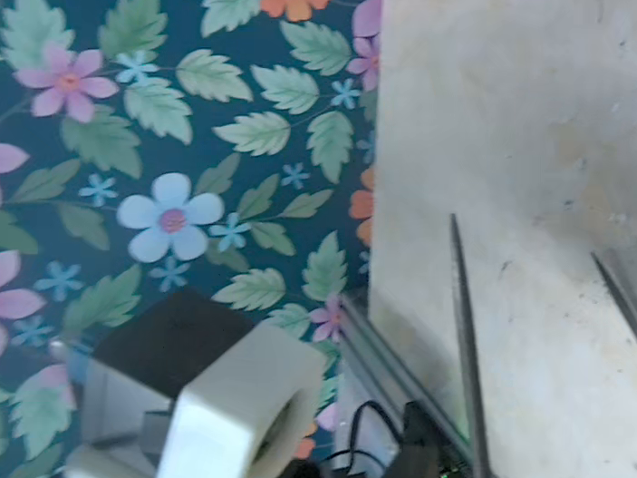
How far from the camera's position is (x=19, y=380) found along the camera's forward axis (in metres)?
0.72

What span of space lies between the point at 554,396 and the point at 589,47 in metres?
0.20

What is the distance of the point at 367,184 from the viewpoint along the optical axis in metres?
0.75

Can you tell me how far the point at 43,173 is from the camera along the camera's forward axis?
664 millimetres

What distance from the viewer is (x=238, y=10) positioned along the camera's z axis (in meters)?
0.66

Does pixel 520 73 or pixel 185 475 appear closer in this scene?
pixel 185 475

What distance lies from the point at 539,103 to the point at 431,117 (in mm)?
159

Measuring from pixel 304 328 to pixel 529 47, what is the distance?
1.597 feet

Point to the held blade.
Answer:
(472, 404)

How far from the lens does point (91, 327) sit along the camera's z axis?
0.72 m

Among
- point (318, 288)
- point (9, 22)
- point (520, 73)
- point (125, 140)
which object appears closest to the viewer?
point (520, 73)

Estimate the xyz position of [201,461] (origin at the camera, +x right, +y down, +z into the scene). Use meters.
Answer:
(-0.020, 0.041, 0.150)

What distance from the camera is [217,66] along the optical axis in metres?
0.67

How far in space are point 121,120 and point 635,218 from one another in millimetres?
514

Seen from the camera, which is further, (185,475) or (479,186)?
(479,186)

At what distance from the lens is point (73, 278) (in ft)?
2.30

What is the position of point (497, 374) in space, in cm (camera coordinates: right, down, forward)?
(12.8, 9.2, 44.1)

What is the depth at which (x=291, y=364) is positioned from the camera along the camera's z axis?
0.16 metres
